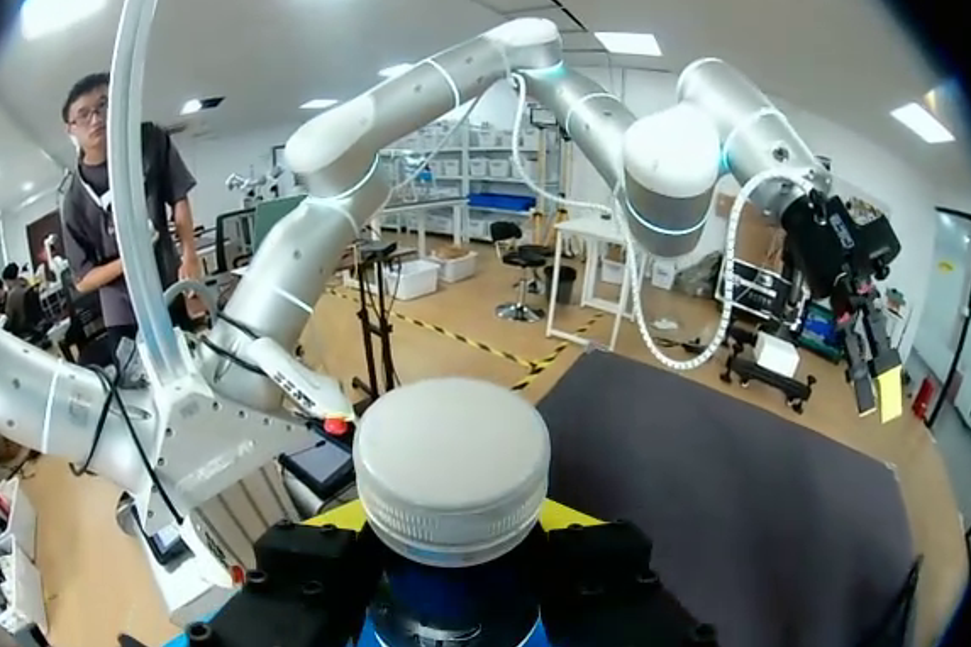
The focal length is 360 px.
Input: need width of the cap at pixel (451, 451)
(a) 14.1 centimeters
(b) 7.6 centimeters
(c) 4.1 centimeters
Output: c
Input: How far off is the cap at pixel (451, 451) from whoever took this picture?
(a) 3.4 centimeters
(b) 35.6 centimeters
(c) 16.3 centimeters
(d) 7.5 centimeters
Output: d
